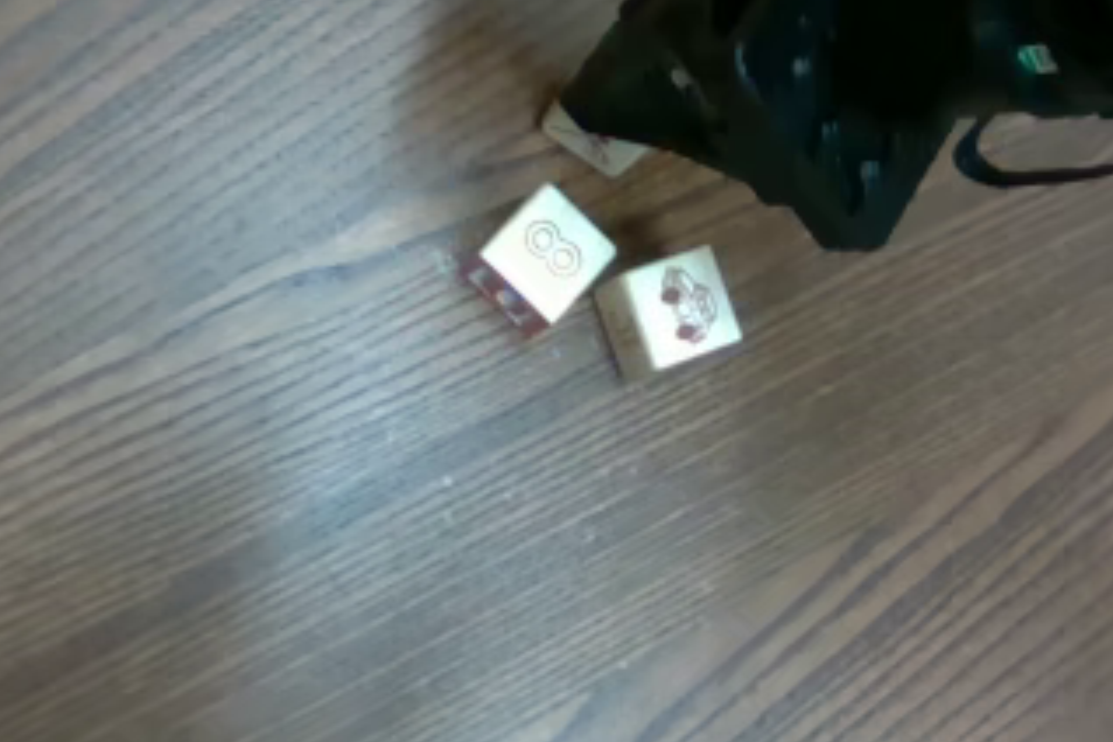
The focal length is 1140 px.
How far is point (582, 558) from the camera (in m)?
0.36
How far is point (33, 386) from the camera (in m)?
0.34
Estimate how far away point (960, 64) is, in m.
0.23
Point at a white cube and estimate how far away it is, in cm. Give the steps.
Position in the image: (666, 306)
Endpoints: (610, 333), (726, 294)
Span in the image = sqrt((726 - 610)**2 + (333 - 294)**2) = 122 px
Actual span ~ 3.6 cm
Distance = focal length * actual span / span in the image = 1140 * 3.6 / 122 = 33.6 cm
